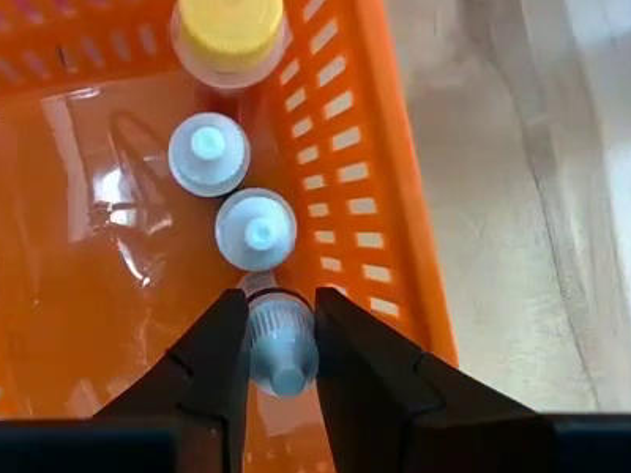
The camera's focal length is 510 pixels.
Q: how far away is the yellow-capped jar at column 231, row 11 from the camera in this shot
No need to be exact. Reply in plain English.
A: The depth at the yellow-capped jar at column 231, row 11 is 0.08 m.
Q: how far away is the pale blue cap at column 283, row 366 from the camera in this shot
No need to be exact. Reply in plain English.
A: The depth at the pale blue cap at column 283, row 366 is 0.09 m.
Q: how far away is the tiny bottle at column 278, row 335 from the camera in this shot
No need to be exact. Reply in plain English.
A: The depth at the tiny bottle at column 278, row 335 is 0.10 m.
